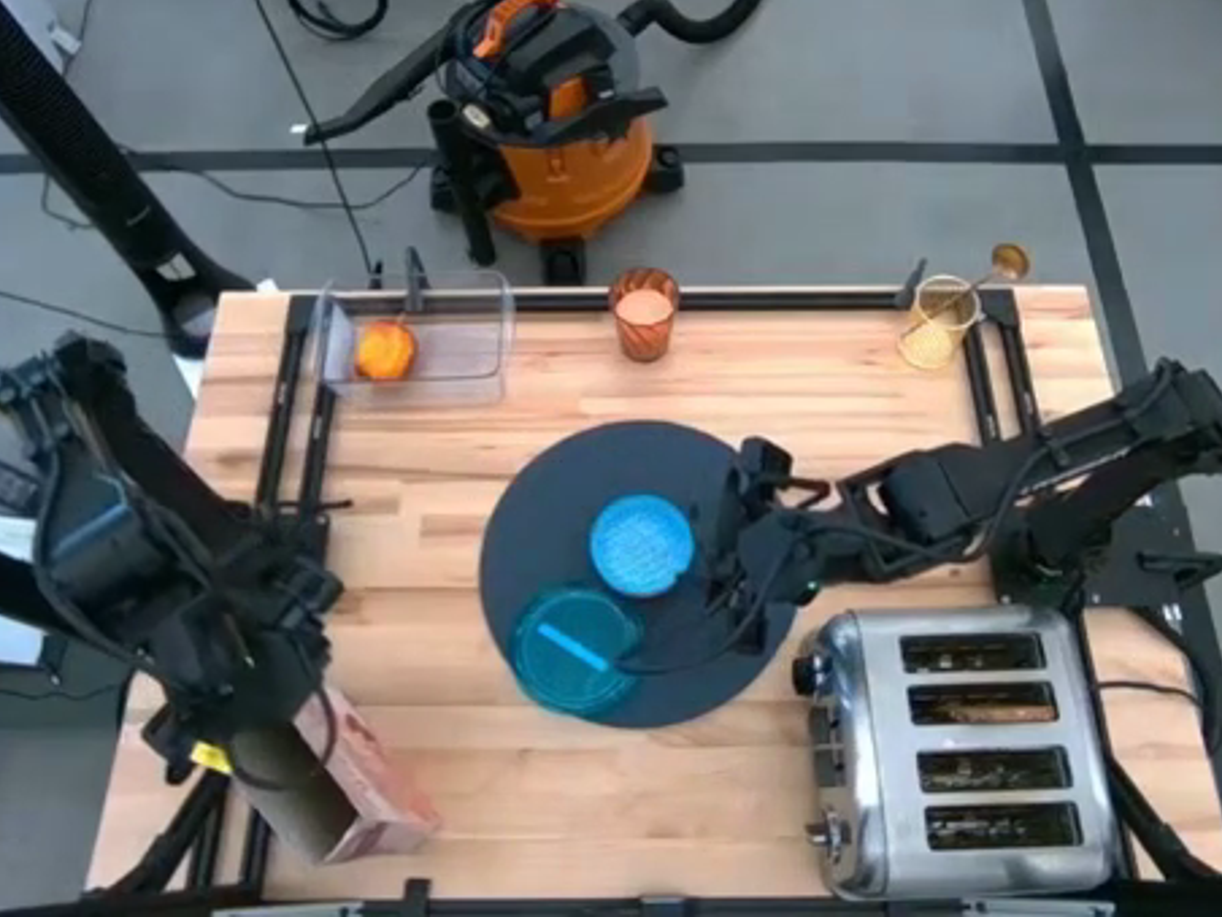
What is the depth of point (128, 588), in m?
0.559
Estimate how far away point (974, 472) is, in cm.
61.7
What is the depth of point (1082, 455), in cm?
61.7
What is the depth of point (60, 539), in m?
0.544
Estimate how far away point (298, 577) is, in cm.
71.7
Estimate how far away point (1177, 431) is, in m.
0.615
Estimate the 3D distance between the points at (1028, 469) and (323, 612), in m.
0.561
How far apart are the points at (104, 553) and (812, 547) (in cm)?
45.6
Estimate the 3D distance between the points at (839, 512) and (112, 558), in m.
0.487
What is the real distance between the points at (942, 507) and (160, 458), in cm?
68.9
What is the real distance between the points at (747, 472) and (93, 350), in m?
0.550
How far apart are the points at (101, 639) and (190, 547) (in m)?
0.078
